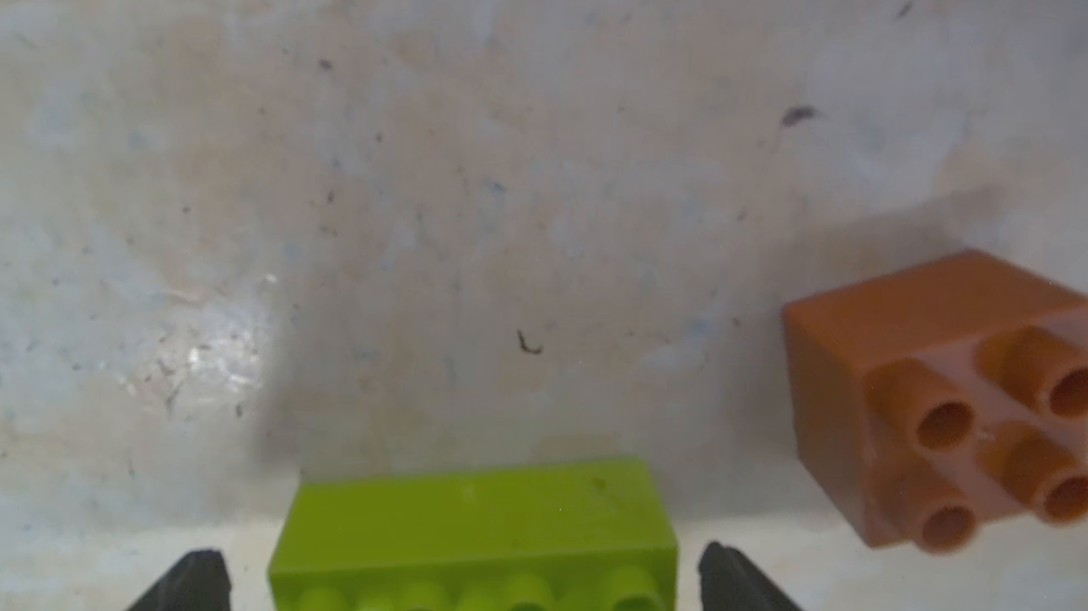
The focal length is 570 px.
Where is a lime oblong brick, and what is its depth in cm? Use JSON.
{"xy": [473, 577], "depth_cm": 8.7}
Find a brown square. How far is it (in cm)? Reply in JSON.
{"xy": [936, 384], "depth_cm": 7.5}
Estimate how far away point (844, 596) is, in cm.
11.0
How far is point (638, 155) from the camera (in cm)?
8.3
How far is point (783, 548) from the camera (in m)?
0.11
